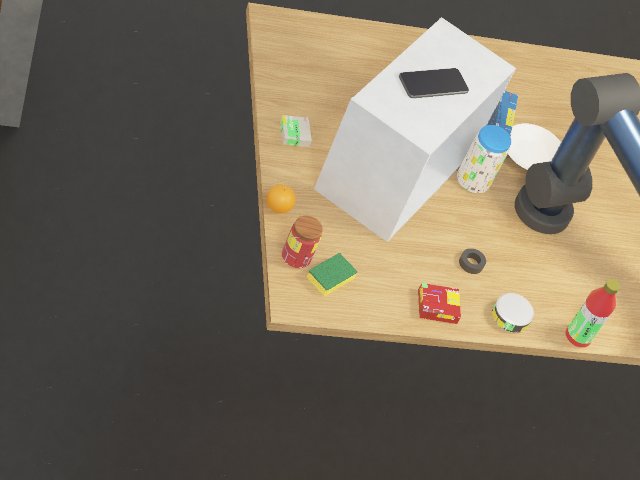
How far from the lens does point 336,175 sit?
136.20 inches

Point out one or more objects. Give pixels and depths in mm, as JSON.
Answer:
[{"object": "box", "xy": [295, 131], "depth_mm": 3588}]

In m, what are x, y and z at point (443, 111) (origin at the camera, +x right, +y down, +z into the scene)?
(0.258, -0.268, 3.358)

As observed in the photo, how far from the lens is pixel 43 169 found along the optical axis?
4.583 meters

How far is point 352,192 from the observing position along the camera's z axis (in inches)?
136.25

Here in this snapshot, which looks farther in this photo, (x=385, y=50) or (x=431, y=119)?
(x=385, y=50)

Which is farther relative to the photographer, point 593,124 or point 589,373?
point 589,373

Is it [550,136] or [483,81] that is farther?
[550,136]

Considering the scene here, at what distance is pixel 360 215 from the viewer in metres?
3.487

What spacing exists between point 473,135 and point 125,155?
54.22 inches

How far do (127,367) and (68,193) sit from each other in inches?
23.52

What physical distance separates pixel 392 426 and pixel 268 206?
1109mm

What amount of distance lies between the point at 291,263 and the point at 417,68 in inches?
19.53

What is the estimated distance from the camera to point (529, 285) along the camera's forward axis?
351.9 centimetres

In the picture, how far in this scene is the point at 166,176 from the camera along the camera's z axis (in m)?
4.690

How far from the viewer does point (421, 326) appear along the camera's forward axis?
11.043 feet

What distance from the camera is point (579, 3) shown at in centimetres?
570.4

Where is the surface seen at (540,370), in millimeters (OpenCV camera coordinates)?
(633, 375, 4614)
